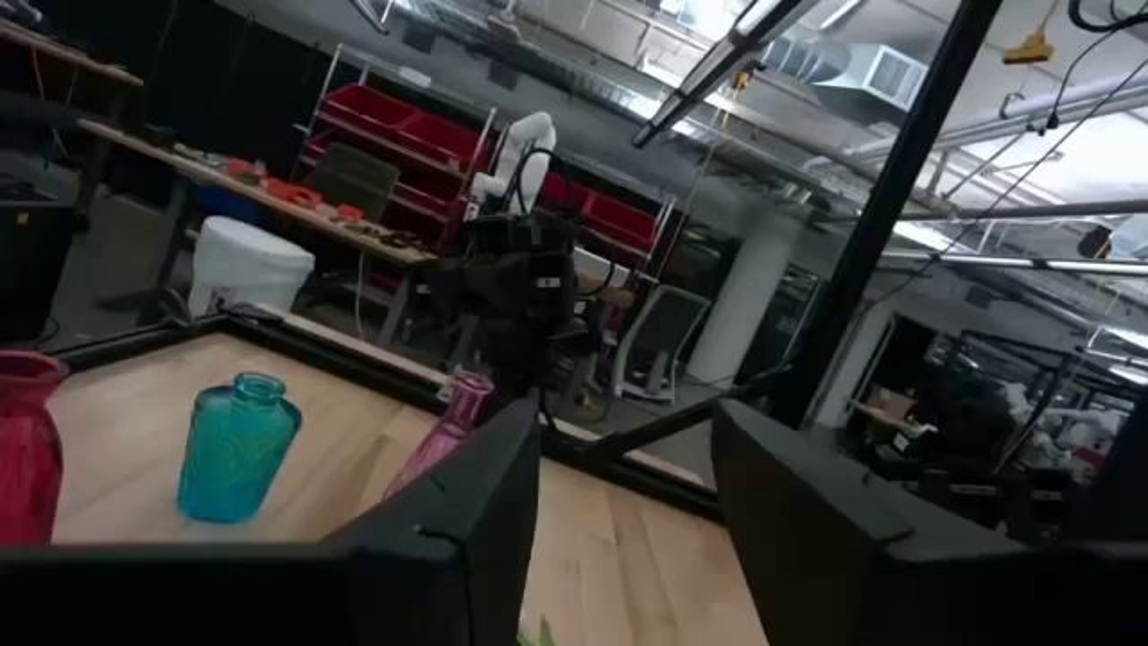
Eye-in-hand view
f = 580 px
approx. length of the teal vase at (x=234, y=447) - 11 cm
